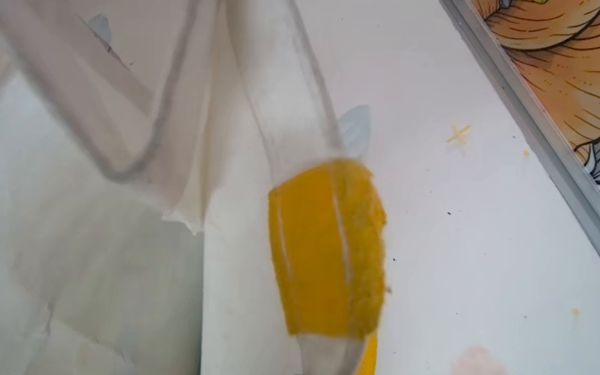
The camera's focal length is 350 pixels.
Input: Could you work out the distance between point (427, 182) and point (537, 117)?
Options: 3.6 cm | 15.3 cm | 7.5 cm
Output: 15.3 cm
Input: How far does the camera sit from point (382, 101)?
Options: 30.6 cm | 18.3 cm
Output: 30.6 cm
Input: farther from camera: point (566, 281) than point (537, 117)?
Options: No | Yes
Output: No
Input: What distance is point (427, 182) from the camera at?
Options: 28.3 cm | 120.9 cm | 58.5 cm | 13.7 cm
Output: 28.3 cm
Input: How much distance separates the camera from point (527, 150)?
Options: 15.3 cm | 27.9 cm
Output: 27.9 cm
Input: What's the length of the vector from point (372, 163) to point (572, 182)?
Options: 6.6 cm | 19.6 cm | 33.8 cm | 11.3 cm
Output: 19.6 cm
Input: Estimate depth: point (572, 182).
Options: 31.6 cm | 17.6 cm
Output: 31.6 cm
